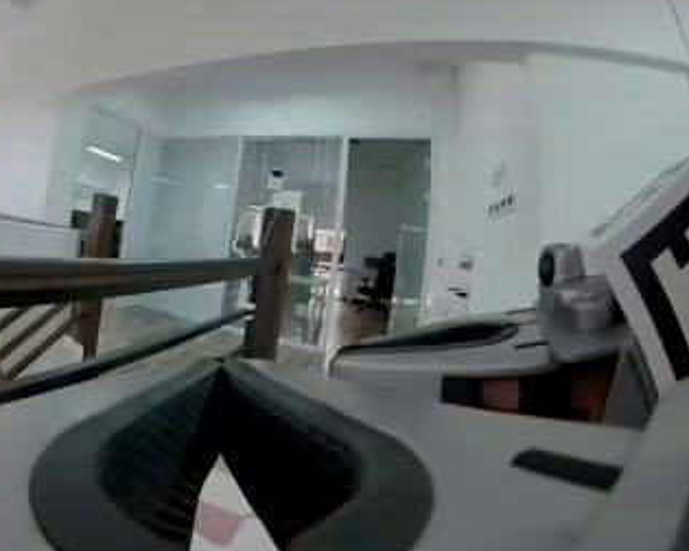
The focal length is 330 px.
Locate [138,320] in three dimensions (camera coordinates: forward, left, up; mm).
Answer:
(3318, 2275, -616)

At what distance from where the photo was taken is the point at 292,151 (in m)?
3.55

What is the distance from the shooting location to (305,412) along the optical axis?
0.08m

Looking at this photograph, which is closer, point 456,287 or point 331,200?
point 456,287

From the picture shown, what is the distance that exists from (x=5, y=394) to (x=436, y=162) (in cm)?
356.0

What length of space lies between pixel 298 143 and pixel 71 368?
3.48 metres

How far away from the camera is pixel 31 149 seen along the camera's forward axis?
2017mm

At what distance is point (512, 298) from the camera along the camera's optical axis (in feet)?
5.98

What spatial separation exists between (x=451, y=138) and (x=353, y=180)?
1.26 metres

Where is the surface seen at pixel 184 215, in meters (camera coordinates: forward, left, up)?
(3.723, 1.951, 0.714)

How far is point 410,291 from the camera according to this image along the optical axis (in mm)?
3803

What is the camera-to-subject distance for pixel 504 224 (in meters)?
2.05

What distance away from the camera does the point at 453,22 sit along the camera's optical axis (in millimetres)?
1421

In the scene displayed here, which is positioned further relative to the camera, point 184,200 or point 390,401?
point 184,200

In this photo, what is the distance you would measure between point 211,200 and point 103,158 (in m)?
1.41

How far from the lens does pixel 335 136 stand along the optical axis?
3.44 m

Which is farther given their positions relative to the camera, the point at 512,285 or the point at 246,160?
the point at 246,160

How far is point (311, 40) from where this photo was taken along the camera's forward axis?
4.947ft

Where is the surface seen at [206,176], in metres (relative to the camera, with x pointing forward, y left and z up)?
(3.669, 1.646, 1.208)

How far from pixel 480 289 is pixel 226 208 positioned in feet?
9.09

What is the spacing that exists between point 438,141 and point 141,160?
3486 mm
